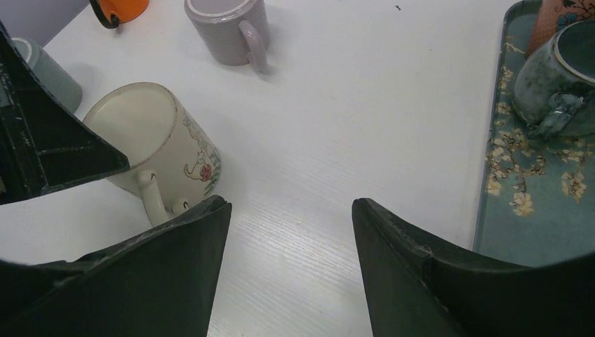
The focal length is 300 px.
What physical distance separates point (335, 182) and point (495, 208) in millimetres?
164

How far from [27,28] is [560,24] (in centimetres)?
79.4

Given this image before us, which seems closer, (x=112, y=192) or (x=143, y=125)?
(x=143, y=125)

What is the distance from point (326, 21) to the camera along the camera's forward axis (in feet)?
1.485

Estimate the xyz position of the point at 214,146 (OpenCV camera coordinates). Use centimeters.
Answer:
(-9.7, -2.5, 36.5)

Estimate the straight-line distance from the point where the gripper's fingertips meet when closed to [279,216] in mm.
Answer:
189

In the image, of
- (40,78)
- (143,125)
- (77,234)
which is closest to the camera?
(143,125)

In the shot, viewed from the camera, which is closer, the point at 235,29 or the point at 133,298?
the point at 133,298

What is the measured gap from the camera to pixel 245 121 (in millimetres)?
395

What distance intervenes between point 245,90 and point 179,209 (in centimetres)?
18.5

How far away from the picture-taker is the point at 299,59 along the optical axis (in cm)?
42.8

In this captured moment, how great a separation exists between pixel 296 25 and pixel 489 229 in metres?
0.372

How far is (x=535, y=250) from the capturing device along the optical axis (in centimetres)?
28.0

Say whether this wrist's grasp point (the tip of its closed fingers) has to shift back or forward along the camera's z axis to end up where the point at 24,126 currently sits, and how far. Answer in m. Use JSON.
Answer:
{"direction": "forward", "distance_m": 0.019}

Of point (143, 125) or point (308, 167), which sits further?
point (308, 167)

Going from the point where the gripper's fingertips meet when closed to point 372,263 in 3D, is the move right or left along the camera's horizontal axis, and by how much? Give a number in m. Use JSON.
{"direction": "right", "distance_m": 0.032}

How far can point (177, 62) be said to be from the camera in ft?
1.504

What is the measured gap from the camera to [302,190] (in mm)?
344

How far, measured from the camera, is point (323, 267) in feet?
1.001

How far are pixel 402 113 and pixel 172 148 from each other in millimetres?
264

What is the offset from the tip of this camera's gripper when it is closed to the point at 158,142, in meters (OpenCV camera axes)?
(-0.118, -0.040, 0.116)

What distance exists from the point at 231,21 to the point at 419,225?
0.317 metres

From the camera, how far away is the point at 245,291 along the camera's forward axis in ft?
1.004

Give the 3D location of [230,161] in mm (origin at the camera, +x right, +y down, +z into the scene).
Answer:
(-80, -7, 373)

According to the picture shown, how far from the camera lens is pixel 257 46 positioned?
37.1cm

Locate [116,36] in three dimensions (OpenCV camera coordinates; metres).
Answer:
(-0.303, -0.221, 0.506)

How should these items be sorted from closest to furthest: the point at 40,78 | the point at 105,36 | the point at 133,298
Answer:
the point at 133,298, the point at 40,78, the point at 105,36
